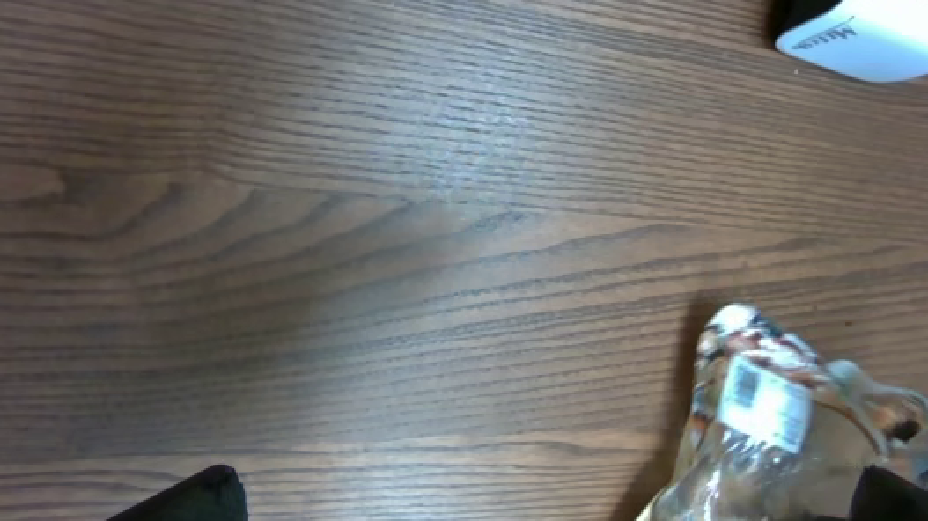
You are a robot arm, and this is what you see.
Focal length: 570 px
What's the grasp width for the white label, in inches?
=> 1.9 in
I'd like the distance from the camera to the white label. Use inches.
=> 12.2 in
